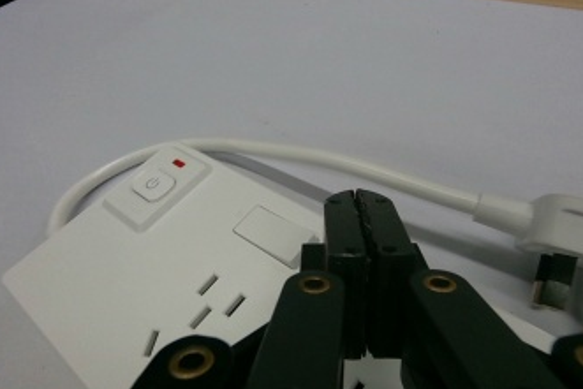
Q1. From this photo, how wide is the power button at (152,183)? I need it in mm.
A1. 12 mm

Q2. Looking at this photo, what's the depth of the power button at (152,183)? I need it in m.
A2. 0.153 m

